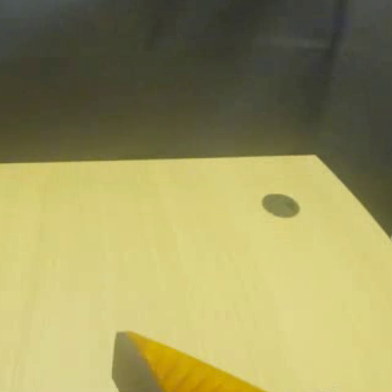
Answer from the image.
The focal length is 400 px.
[INFO] the spot at pixel (98,284) distance to camera: 14 inches
[INFO] the spot at pixel (145,229) distance to camera: 17 inches
[INFO] the spot at pixel (90,208) distance to camera: 18 inches
